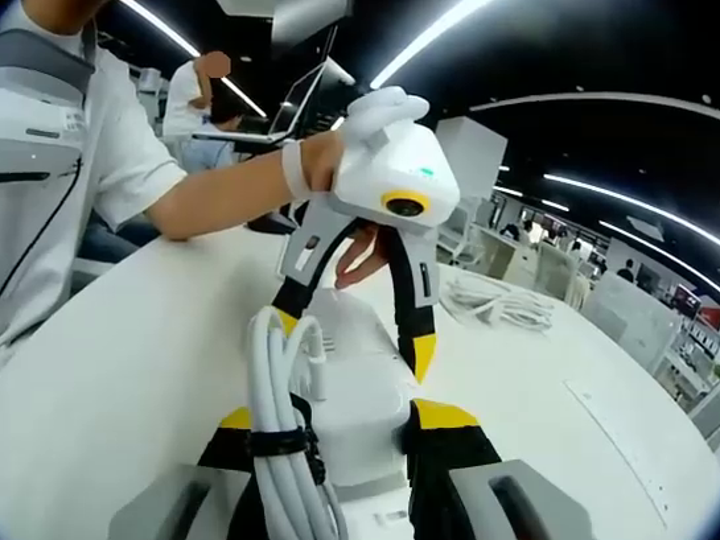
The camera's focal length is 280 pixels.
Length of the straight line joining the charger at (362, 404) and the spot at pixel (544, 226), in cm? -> 544.4
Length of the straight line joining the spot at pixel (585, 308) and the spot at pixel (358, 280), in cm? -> 185.7
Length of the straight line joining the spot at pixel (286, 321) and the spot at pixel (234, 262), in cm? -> 21.4
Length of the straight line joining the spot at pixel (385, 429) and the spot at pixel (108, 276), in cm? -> 31.1
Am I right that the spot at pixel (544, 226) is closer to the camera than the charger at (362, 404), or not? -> No.
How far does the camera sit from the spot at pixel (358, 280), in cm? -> 24.8
